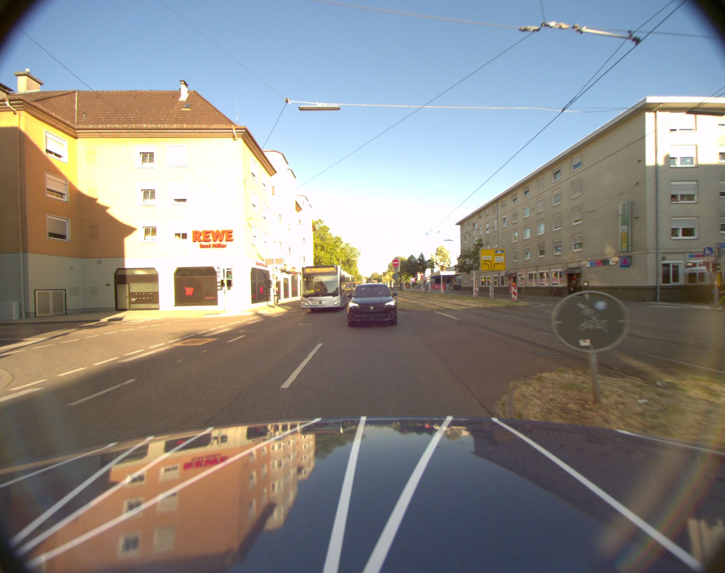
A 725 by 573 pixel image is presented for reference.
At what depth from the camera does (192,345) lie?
8000 mm

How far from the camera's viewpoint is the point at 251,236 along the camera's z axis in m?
20.5

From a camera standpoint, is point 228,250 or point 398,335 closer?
point 398,335

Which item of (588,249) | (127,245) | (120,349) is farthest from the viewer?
(588,249)

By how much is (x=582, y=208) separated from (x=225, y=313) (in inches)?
1290

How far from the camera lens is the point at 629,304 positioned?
62.2 feet

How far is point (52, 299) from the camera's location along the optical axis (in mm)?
16978

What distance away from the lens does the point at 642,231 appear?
19.6 metres

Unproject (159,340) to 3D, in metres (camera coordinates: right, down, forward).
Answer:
(-7.10, 1.76, 8.82)

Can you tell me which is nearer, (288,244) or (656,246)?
(656,246)

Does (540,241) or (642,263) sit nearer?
(642,263)

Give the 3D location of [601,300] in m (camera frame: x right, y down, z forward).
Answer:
(20.47, 0.98, 21.96)

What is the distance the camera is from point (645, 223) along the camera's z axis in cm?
1936

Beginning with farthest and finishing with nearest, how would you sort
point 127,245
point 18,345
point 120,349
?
point 127,245, point 18,345, point 120,349

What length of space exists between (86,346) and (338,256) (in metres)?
55.3

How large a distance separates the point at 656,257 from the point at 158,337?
31.7 m

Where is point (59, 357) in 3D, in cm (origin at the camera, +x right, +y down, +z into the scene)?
(-837, 186, 700)

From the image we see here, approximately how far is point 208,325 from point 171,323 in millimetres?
3227

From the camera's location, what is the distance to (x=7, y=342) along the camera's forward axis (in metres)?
9.16

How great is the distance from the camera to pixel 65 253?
58.5 feet

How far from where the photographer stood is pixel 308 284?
56.7 ft

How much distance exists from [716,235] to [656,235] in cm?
469

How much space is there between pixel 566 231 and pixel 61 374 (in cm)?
3577
